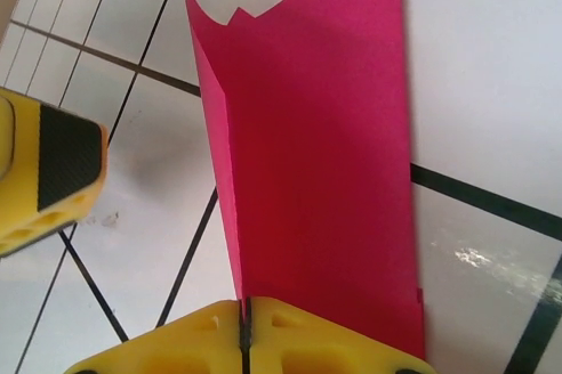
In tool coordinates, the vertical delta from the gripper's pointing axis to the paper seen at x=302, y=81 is three centimetres up.
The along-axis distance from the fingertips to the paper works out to six centimetres.
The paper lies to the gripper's right.
